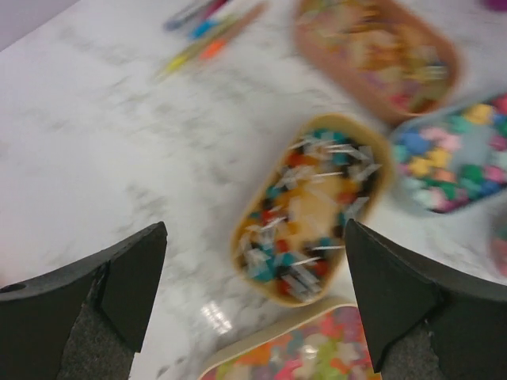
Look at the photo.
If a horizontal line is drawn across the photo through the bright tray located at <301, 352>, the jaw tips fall above it.
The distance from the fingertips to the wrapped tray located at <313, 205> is 19.2 centimeters.
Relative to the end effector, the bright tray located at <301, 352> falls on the right.
